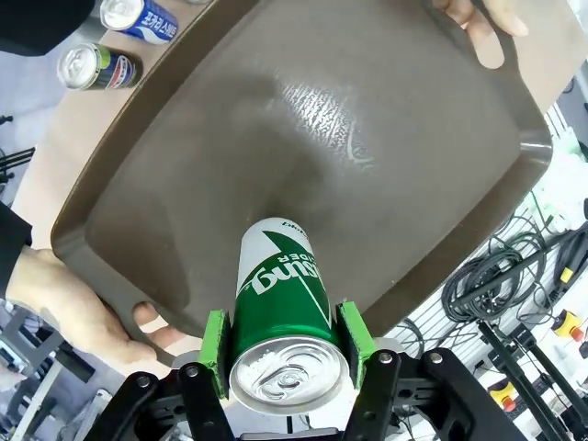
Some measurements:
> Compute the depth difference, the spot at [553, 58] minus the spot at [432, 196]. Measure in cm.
approximately 14.0 cm
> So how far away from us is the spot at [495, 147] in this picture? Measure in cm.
approximately 25.4 cm
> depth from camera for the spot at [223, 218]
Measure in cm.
approximately 26.3 cm
